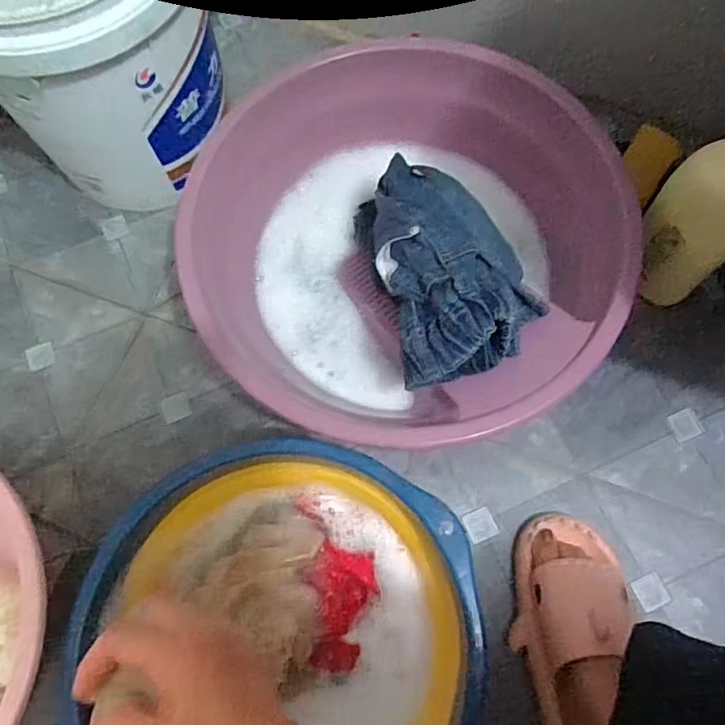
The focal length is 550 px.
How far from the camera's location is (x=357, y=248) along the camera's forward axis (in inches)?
28.38

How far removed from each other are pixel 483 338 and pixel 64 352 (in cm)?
55.6

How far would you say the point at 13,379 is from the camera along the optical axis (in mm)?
721

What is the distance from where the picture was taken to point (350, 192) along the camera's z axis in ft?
2.44

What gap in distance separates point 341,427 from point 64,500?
371 millimetres

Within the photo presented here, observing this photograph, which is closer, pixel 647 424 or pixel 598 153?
pixel 598 153

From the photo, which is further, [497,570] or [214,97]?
[214,97]

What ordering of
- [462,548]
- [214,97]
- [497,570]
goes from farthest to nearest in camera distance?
1. [214,97]
2. [497,570]
3. [462,548]

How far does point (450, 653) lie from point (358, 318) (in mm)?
378

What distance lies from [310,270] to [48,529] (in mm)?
444

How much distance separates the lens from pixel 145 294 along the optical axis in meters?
0.76

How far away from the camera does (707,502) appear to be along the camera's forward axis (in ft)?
2.20

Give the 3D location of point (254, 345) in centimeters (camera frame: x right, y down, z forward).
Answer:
(-12.5, -2.0, 64.2)

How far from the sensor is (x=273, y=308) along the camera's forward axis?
2.274 feet

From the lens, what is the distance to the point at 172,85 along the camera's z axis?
641 mm

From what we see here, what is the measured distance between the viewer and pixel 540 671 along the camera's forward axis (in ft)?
1.89

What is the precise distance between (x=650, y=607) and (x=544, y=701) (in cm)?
17.0

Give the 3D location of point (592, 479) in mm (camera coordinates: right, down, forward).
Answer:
(282, 143, 677)

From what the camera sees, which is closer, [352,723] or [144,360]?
[352,723]

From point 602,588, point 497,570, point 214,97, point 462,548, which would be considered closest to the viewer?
point 462,548

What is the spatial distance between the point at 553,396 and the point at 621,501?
0.748 feet

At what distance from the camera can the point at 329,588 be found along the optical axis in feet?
1.91

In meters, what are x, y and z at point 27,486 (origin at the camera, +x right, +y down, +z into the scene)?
(-0.401, 0.148, 0.664)
